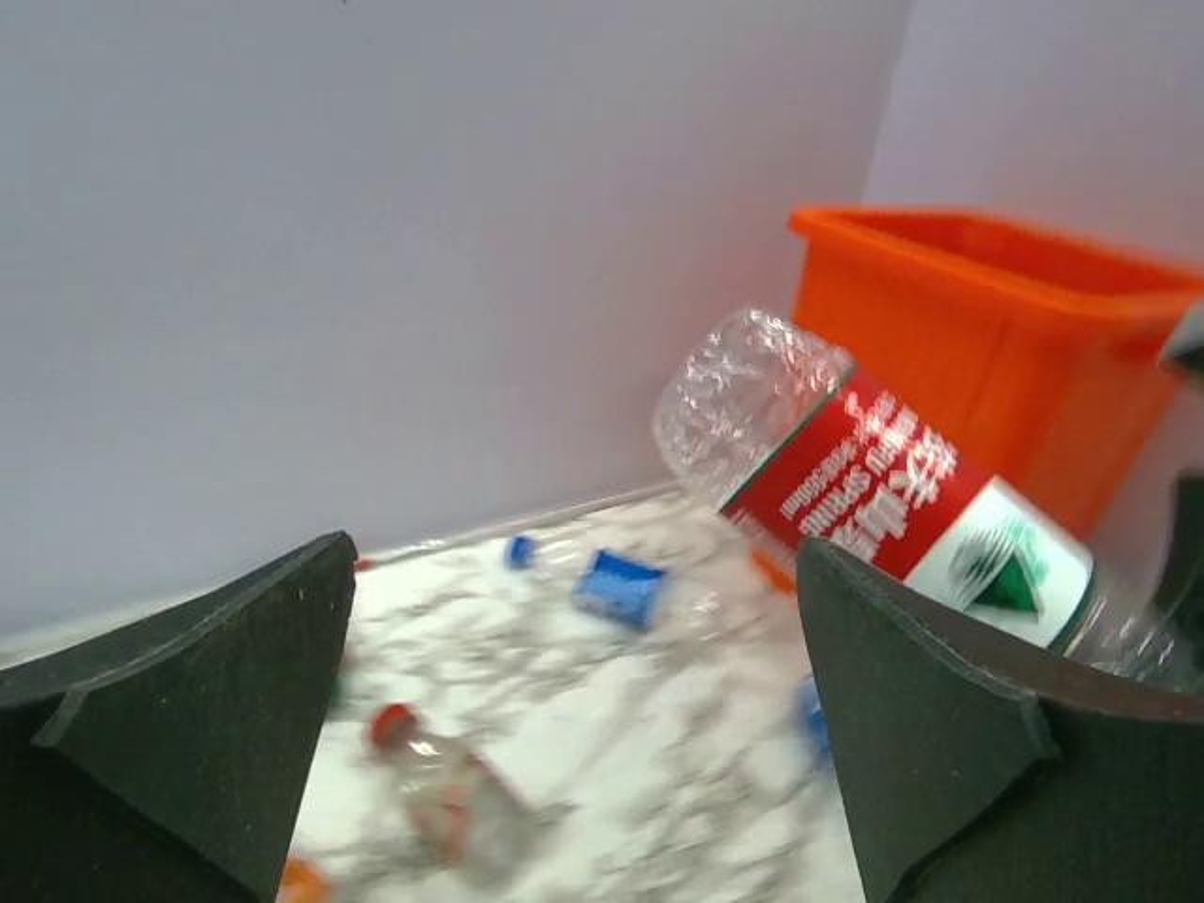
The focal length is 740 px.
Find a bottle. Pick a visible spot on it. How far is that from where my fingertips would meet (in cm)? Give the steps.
Where the fingertips would meet: at (574, 554), depth ≈ 14.9 cm
Bottle: at (461, 809), depth ≈ 46.3 cm
Ahead = object depth - fingertip depth = 46.3 - 14.9 = 31.4 cm
Right of the fingertips ≈ -8.6 cm
Down from the fingertips ≈ 20.2 cm
Total distance = sqrt(ahead^2 + right^2 + down^2) = sqrt(31.4^2 + (-8.6)^2 + 20.2^2) = 38.3 cm
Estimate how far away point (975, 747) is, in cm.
7.8
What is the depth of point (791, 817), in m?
0.55
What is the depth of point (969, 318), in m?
0.54
